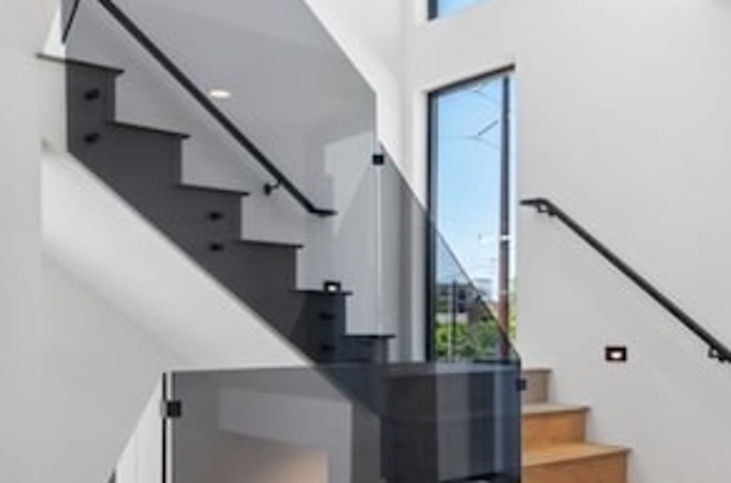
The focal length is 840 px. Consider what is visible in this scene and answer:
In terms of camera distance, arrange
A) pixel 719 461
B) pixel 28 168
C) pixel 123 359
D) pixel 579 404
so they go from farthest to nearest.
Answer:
pixel 123 359 → pixel 579 404 → pixel 719 461 → pixel 28 168

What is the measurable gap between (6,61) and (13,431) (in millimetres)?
1327

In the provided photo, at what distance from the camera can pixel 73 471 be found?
535cm

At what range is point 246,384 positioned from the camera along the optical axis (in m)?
3.00

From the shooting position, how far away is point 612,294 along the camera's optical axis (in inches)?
175

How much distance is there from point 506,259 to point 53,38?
10.1 ft

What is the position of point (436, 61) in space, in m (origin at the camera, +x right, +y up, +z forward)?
(0.51, 1.26, 5.99)

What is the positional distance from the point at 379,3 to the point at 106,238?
10.1 ft

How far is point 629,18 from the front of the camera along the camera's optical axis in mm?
4544

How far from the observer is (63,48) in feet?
11.3

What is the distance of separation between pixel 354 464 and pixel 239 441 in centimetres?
47

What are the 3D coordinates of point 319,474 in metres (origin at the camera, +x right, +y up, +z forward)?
(-0.17, -0.87, 3.06)

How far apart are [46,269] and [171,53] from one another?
2.19 metres

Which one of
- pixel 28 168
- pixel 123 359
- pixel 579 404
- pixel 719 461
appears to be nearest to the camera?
pixel 28 168

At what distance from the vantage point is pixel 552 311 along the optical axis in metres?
4.82

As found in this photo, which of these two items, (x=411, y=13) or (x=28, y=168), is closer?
(x=28, y=168)

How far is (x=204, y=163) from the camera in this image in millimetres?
3708

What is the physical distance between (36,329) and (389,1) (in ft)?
13.6

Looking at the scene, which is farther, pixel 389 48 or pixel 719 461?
pixel 389 48

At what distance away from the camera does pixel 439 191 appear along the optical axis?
617cm

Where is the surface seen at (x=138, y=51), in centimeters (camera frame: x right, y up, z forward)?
(-95, 79, 362)

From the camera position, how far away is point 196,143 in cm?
371
